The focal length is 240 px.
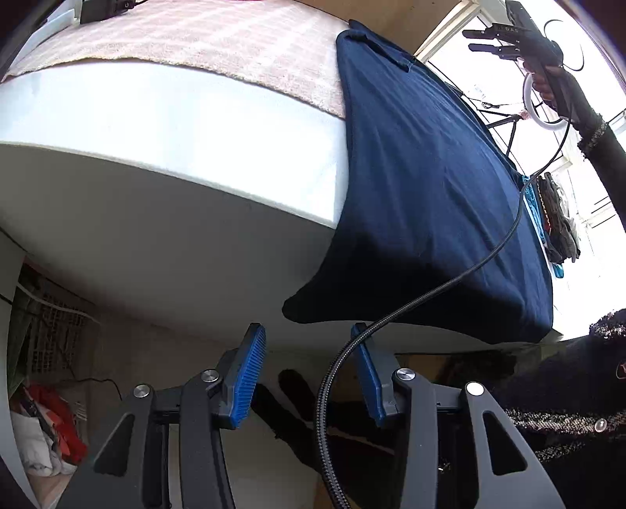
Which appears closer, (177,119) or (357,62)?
(177,119)

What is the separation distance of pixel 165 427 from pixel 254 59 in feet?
0.652

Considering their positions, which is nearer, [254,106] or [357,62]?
[254,106]

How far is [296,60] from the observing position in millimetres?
131

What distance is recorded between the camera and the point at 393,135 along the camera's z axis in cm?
13.9

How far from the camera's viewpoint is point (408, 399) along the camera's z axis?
61 millimetres

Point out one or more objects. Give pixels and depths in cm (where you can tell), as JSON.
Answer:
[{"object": "white table", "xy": [175, 128], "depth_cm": 7.6}, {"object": "braided black cable", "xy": [391, 316]}]

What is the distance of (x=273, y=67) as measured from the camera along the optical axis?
11.5 cm

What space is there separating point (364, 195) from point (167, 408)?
0.117 metres

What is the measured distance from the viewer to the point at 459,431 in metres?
0.053

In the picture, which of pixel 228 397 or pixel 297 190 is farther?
pixel 297 190

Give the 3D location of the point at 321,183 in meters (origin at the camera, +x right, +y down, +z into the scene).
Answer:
(0.005, -0.035, 0.101)

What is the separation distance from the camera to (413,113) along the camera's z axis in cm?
17.4

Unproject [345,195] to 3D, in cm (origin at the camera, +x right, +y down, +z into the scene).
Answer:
(1.6, -3.0, 10.4)

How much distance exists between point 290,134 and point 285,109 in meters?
0.020

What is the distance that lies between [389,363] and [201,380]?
0.225 feet

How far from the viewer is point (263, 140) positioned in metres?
0.094

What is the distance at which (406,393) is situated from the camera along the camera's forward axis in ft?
0.212
